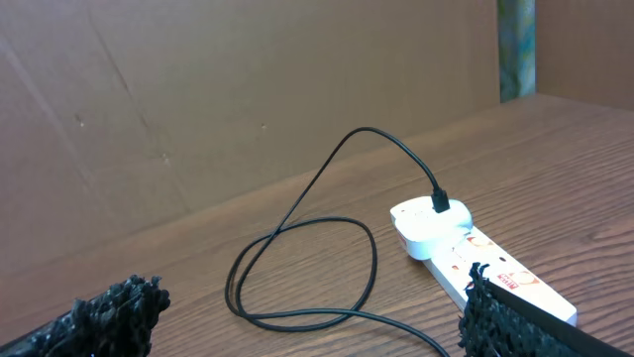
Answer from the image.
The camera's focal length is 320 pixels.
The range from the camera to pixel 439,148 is 56 centimeters.
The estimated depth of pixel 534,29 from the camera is 61 centimeters.
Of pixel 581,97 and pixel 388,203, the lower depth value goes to pixel 388,203.
